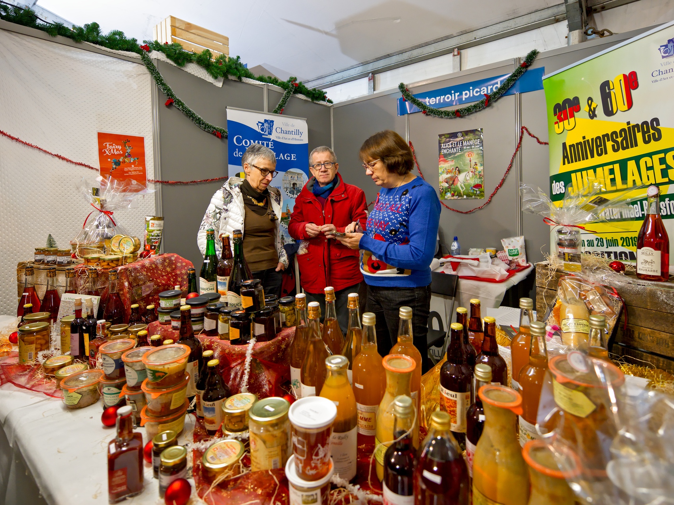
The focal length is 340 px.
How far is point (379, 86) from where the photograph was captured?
5.74 meters

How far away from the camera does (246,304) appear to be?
4.16ft

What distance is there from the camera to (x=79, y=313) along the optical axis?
5.17 ft

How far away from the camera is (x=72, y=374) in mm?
1324

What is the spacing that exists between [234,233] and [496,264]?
2527 mm

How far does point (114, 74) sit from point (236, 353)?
307 centimetres

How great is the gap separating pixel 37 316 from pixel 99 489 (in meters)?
1.12

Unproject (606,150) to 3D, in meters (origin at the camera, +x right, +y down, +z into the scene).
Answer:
(1.93, -0.73, 2.35)

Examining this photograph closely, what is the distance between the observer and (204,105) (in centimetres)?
345

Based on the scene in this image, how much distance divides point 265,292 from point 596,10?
469cm

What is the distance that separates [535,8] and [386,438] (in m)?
5.10

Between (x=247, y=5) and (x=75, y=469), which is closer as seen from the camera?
(x=75, y=469)

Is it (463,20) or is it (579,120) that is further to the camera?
(463,20)

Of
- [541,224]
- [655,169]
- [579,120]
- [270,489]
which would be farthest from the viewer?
[541,224]

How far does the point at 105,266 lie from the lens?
1768 mm

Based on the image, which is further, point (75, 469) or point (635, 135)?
point (635, 135)

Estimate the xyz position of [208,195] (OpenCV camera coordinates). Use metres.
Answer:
(-1.32, -0.58, 3.57)

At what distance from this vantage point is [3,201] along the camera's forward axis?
8.23ft

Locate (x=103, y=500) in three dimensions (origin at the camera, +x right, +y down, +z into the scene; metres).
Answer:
(-0.56, 0.59, 0.84)

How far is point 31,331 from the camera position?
1494mm

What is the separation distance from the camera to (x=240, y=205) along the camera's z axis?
2.36 metres

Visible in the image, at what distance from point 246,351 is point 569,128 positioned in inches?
114

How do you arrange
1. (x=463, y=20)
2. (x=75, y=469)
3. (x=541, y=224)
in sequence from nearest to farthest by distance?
(x=75, y=469) → (x=541, y=224) → (x=463, y=20)
